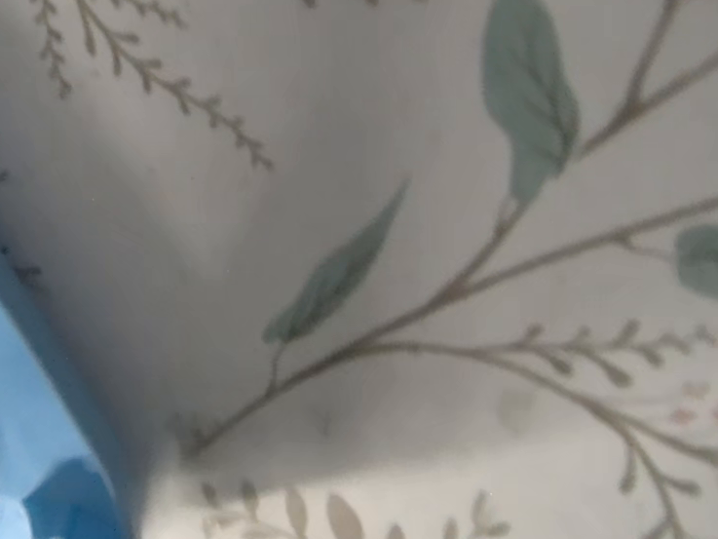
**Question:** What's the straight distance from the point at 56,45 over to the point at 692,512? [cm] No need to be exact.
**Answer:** approximately 11 centimetres

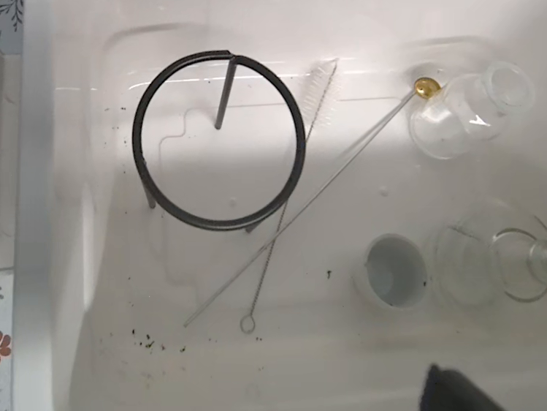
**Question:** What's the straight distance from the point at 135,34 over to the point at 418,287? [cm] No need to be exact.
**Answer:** approximately 23 centimetres

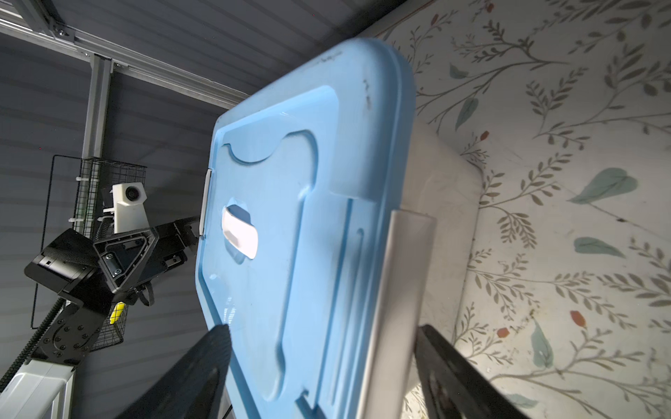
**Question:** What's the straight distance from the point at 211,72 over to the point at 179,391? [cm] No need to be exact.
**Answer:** approximately 73 centimetres

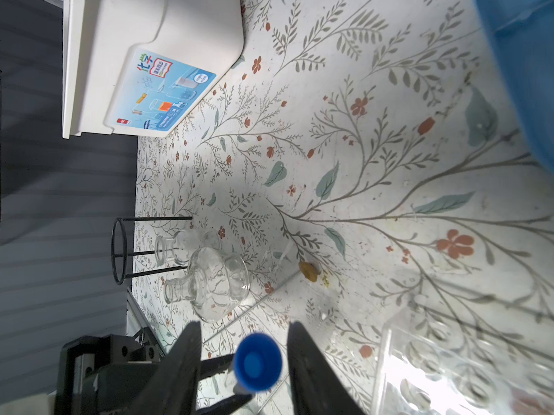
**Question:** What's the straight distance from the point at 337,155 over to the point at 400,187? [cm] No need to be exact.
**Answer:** approximately 5 centimetres

